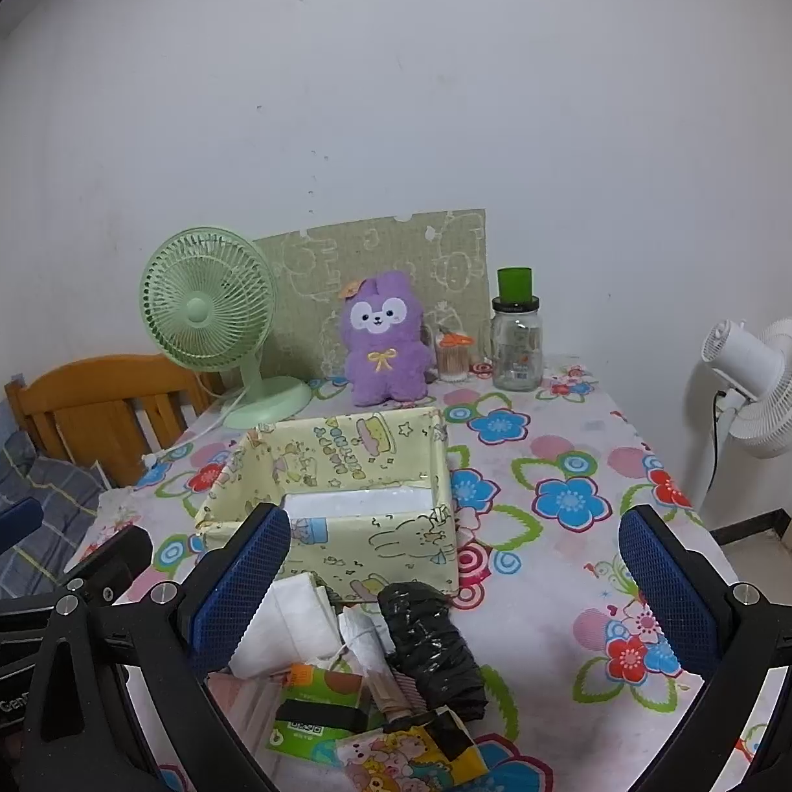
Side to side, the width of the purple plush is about 0.12 m.
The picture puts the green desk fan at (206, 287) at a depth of 0.45 m.
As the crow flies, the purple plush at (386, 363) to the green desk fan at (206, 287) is 0.29 m.
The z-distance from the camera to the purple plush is 0.60 m.
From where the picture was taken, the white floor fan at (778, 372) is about 0.55 m away.
